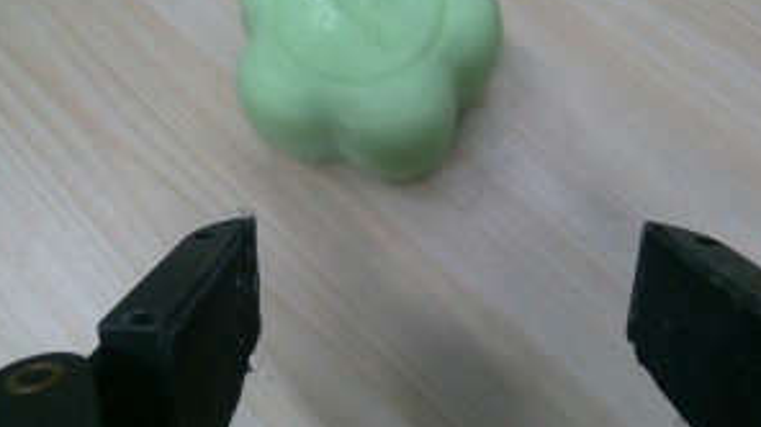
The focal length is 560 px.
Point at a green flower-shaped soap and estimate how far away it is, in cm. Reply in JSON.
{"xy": [368, 19], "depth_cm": 12.4}
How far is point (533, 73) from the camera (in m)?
0.161
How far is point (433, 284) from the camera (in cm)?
14.5
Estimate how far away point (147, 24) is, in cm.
16.8
